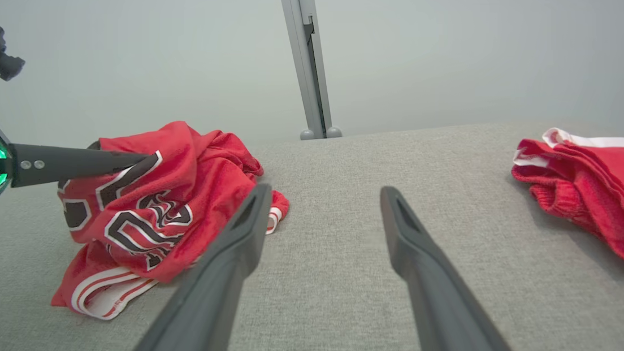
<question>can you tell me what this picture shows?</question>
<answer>a gripper's view of a grey surface with a crumpled red jersey-like garment on the left, another red cloth on the right, and a pale wall behind.</answer>
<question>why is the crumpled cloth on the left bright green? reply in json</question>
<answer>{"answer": "it isn't green, the crumpled cloth on the left is red with black and white markings"}</answer>
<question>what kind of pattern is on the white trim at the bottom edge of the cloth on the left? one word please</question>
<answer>stripes</answer>
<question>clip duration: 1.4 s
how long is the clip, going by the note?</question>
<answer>1.4 seconds</answer>
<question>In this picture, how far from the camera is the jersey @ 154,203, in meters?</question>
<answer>0.22 m</answer>
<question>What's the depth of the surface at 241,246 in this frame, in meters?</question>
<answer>0.08 m</answer>
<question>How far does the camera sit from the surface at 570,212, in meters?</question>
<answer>0.19 m</answer>
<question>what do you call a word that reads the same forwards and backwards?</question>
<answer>a palindrome</answer>
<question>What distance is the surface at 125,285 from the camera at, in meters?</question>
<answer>0.23 m</answer>
